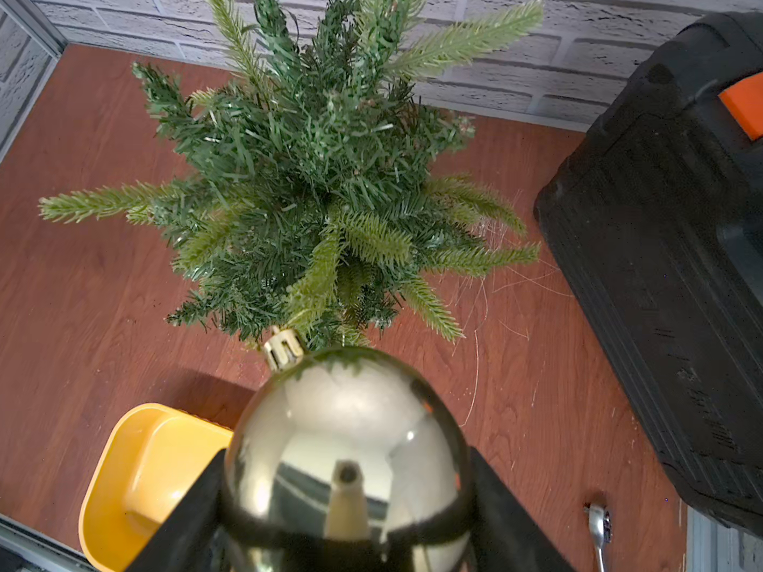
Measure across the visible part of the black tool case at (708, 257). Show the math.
Physical span ≈ 40.7 cm
Edge pixels: (708, 16), (708, 514)
Span in the image = 514 − 16 = 498 px
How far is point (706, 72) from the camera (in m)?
0.233
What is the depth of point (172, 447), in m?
0.478
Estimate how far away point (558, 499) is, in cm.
41.8
